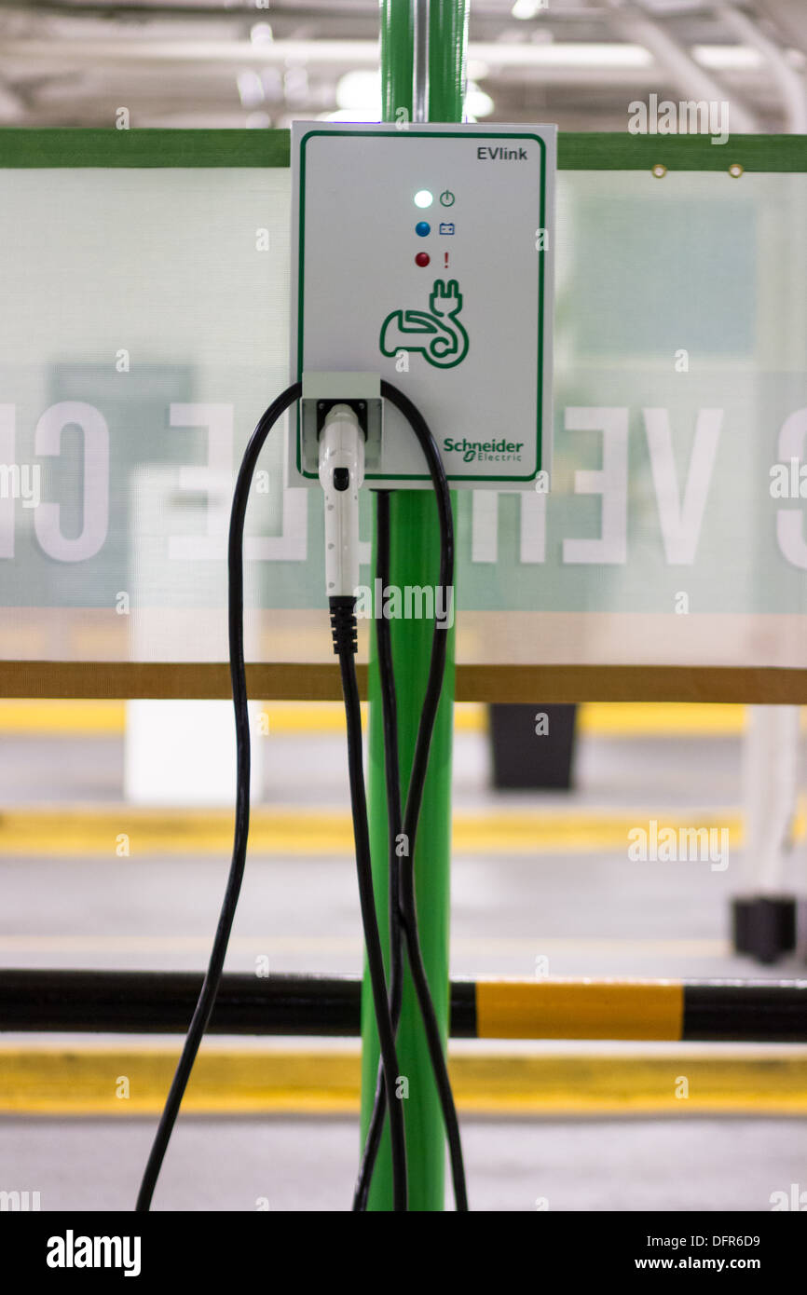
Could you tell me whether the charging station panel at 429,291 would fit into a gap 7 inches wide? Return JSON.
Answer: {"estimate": false}
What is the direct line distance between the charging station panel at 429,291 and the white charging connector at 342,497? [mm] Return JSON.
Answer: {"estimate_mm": 301}
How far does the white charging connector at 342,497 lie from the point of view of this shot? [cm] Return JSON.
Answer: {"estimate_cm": 201.3}
